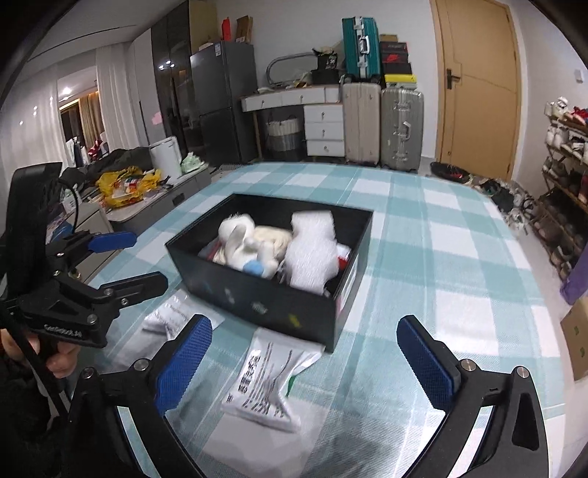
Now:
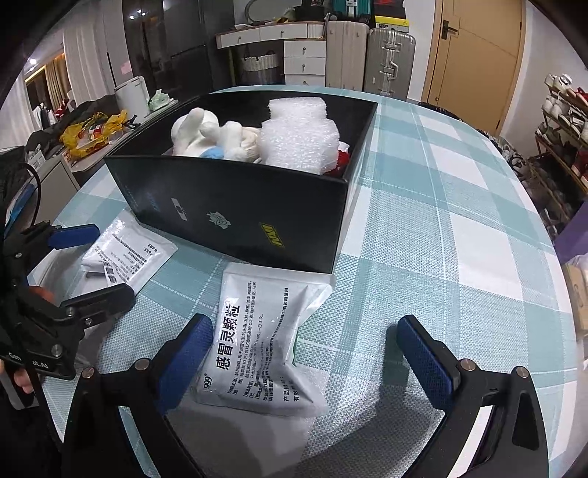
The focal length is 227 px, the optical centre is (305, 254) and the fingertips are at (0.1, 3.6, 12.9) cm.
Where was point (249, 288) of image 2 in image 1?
[268, 346]
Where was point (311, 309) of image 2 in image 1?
[304, 365]
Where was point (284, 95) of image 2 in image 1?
[303, 207]
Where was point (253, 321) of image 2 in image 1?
[267, 367]
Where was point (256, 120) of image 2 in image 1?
[281, 217]
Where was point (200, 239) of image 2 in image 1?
[241, 314]
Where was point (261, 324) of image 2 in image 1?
[272, 369]
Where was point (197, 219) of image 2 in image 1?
[242, 304]
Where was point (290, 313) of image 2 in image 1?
[289, 365]
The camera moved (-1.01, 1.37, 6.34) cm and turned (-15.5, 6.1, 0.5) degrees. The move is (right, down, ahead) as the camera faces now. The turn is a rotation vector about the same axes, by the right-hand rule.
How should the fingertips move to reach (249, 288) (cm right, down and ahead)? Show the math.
Same point in image 1: (268, 346)
Lens distortion: small
Corrected for the turn = (268, 346) rotated by (15.5, -6.1, -0.5) degrees = (246, 282)
Shift in y = 282 - 288 = -6 px, too small to triangulate
Depth by eye ≈ 11.8 cm
Right of the camera = (x - centre x) × depth / focal length = (249 - 305) × 11.8 / 227 = -2.9 cm
Down from the camera = (y - centre y) × depth / focal length = (288 - 254) × 11.8 / 227 = 1.8 cm
Offset = (right, down, depth) - fingertips = (-2.9, 1.8, 11.8) - (0.1, 3.6, 12.9) = (-3.0, -1.8, -1.1) cm
Between the fingers? no
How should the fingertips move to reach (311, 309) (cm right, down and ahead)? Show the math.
Same point in image 1: (304, 365)
Lens distortion: too large to triangulate
Depth by eye ≈ 11.6 cm
Right of the camera = (x - centre x) × depth / focal length = (311 - 305) × 11.6 / 227 = 0.3 cm
Down from the camera = (y - centre y) × depth / focal length = (309 - 254) × 11.6 / 227 = 2.8 cm
Offset = (right, down, depth) - fingertips = (0.3, 2.8, 11.6) - (0.1, 3.6, 12.9) = (0.2, -0.8, -1.3) cm
Between the fingers? maybe
